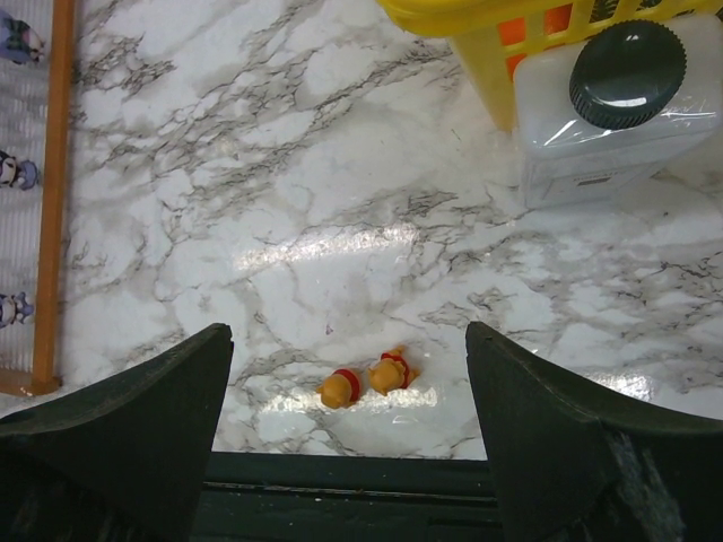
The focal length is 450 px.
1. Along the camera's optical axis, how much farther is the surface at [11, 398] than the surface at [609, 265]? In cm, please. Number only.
19.0
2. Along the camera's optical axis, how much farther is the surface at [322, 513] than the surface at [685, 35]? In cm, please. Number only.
22.5
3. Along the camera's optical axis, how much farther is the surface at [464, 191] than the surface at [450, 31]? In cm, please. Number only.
21.8
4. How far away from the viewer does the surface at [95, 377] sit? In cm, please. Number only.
46.7
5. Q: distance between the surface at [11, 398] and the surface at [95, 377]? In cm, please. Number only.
13.2
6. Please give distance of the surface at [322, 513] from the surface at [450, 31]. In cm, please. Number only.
38.7
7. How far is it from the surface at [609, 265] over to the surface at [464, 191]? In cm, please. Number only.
11.8
